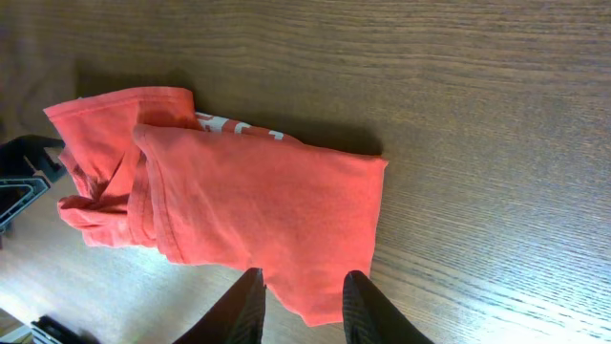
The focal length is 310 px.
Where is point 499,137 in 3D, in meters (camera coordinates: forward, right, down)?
(0.211, 0.135, -0.023)

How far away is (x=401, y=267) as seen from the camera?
0.859 feet

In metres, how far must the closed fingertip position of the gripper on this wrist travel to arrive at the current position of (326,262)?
0.171

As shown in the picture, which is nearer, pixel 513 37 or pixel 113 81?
pixel 513 37

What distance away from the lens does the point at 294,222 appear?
0.259 metres

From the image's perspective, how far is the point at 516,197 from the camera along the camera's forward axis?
0.704ft

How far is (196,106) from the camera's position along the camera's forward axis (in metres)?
0.315

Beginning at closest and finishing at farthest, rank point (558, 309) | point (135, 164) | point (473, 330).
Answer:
point (558, 309) < point (473, 330) < point (135, 164)

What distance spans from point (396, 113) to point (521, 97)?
80 millimetres

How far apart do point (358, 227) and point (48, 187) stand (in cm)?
31.8

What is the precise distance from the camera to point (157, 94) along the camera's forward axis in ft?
0.999

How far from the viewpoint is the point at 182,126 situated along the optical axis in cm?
30.3

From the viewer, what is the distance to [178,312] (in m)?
0.406

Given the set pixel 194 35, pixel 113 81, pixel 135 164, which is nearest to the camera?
pixel 194 35

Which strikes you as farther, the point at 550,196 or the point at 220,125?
the point at 220,125

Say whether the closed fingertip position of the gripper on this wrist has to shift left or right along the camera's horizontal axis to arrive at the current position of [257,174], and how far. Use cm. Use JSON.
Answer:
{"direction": "left", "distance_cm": 3.8}

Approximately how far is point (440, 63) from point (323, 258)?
17.3 centimetres

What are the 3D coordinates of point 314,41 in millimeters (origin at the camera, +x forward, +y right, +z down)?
(250, 10, -104)

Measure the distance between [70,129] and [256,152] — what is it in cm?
22.6

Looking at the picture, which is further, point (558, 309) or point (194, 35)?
point (194, 35)

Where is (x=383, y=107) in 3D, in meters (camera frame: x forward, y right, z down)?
(0.239, 0.062, -0.049)

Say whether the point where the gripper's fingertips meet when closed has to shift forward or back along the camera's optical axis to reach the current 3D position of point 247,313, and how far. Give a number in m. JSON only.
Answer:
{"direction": "back", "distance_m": 0.020}

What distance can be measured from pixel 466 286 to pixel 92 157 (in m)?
0.393

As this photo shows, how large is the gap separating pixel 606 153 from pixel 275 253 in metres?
0.241

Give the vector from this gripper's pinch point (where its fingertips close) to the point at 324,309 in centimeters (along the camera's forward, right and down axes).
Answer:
(17.6, 1.9, 8.6)

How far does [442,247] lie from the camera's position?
244 mm

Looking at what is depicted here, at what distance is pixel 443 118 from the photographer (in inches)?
8.78
